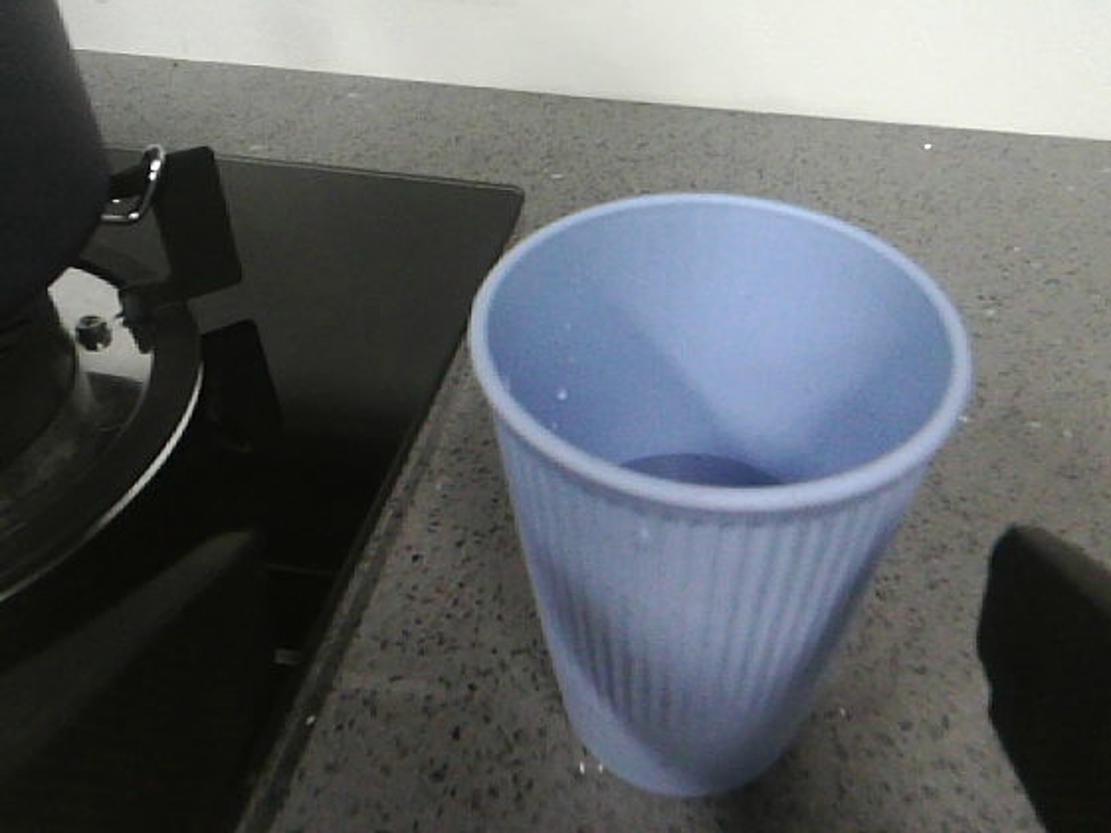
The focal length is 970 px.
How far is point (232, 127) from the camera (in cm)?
43.2
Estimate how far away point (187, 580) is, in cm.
9.8
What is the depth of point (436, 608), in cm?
24.2
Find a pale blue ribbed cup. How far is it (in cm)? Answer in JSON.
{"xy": [717, 499], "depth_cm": 13.4}
